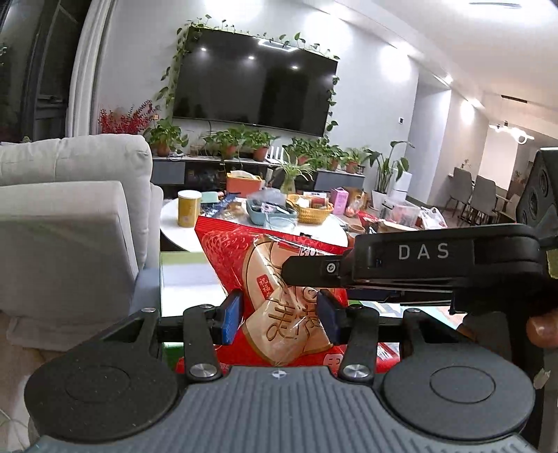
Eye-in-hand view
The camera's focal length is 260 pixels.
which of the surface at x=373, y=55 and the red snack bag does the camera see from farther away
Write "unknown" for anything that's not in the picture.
the surface at x=373, y=55

